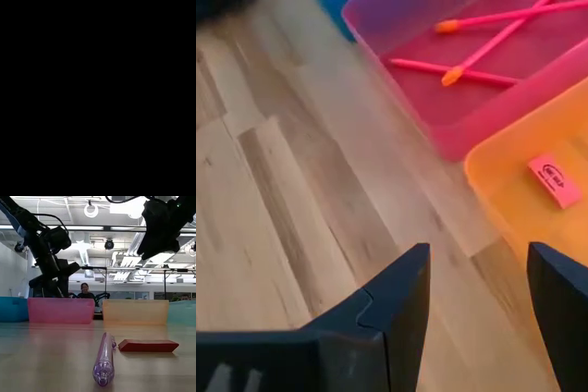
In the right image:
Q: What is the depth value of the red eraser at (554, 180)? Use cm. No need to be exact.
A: 28 centimetres
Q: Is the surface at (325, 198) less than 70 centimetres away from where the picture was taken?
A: Yes
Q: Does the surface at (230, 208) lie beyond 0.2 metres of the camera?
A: Yes
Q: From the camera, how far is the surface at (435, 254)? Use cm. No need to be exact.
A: 29 centimetres
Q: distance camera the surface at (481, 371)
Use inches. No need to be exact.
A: 10 inches
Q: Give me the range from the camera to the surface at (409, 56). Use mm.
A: 388 millimetres
